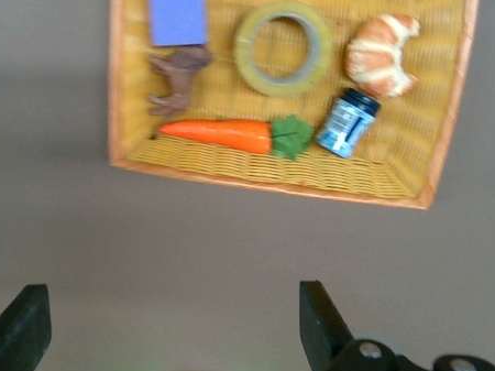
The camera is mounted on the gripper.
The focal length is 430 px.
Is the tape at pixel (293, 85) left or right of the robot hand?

Hmm, right.

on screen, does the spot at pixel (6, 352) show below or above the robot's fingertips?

In the shot, the spot at pixel (6, 352) is below the robot's fingertips.

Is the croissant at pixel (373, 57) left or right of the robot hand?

Hmm, right.

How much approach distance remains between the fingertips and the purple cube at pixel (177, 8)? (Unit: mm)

About 325 millimetres.

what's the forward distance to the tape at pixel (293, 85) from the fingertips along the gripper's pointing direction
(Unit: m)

Roughly 0.347 metres.

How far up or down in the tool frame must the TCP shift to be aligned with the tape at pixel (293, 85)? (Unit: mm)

It's 77 millimetres up in the gripper's frame.

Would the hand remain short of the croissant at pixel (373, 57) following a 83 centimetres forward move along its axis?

nope

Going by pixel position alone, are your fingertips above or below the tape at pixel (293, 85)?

In the shot, the fingertips are below the tape at pixel (293, 85).

